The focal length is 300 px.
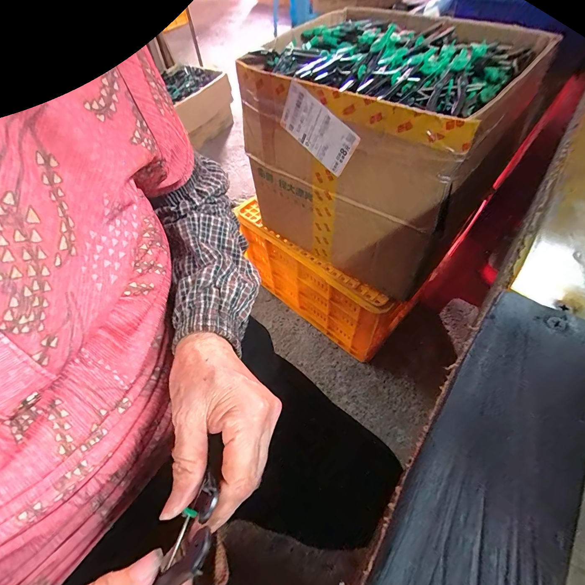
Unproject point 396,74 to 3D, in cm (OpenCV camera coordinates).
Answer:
(15.2, -31.7, 44.0)

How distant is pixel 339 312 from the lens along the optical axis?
762 millimetres

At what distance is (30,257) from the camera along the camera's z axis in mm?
147

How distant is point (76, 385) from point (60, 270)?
7.3cm

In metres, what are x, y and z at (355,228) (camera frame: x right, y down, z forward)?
(0.115, -0.118, 0.553)

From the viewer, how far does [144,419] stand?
0.241m

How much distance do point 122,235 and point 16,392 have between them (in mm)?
100

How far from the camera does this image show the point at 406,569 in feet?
0.330

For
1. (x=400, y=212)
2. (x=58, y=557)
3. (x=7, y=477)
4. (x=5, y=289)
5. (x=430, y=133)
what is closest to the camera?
(x=5, y=289)

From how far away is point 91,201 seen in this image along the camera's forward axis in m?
0.174

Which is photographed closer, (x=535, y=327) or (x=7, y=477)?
(x=535, y=327)

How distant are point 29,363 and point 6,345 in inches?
0.50

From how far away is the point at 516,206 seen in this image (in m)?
0.464

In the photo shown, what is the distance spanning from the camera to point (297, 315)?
3.055ft

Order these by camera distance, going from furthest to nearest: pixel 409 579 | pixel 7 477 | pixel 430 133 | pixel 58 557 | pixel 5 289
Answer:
pixel 430 133 → pixel 58 557 → pixel 7 477 → pixel 5 289 → pixel 409 579

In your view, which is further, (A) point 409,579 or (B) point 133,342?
(B) point 133,342

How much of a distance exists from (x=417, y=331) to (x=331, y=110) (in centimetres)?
68.9

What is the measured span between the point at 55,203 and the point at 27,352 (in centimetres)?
7.8

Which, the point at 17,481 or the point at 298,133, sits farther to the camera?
the point at 298,133

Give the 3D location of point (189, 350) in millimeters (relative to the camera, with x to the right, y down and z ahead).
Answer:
(-73, 41, 213)

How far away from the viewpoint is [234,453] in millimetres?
173

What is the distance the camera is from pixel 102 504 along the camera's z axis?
230 mm

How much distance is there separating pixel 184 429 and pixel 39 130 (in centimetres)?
18.0
